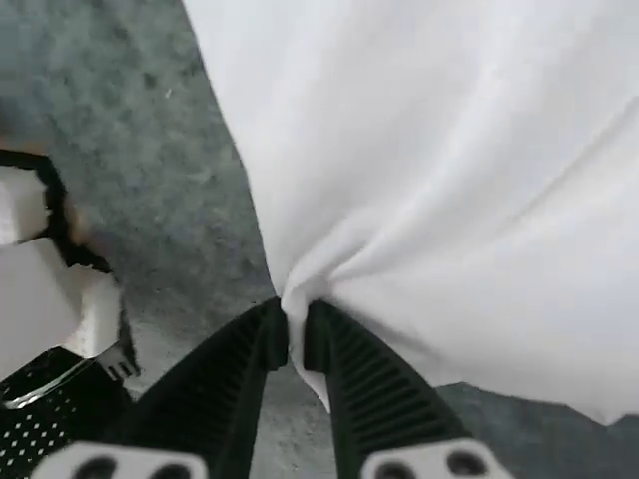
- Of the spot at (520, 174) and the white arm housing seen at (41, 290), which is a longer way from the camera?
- the white arm housing seen at (41, 290)
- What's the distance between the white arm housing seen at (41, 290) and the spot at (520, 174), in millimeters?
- 179 mm
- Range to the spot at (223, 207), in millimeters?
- 143 mm
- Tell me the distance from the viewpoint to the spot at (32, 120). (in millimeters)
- 168 mm
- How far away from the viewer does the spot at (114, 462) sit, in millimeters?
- 72 mm
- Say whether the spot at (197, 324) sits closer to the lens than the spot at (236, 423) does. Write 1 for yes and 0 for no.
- 0
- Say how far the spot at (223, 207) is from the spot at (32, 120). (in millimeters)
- 86 mm
